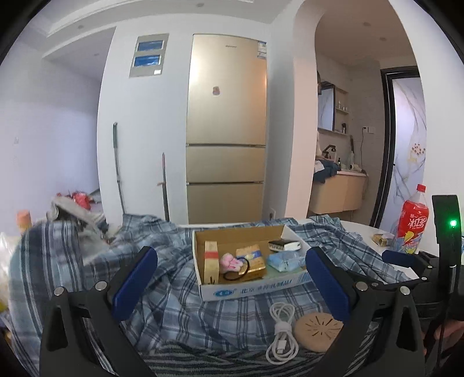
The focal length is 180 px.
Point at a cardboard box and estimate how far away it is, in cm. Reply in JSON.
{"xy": [232, 238], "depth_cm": 42.5}
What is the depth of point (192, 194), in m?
1.128
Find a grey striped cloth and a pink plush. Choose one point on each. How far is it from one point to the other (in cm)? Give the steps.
Grey striped cloth: pixel (181, 334), depth: about 18.0 cm
Pink plush: pixel (228, 263), depth: about 30.5 cm
Offset in the image plane: about 9.0 cm
Depth offset = 30.5 - 18.0 = 12.5 cm
Total distance = sqrt(offset in the image plane^2 + depth offset^2) = sqrt(9.0^2 + 12.5^2) = 15.4 cm
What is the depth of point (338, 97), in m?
1.632
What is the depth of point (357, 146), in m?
1.750
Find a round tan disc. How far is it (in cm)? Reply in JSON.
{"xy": [316, 330], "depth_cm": 16.7}
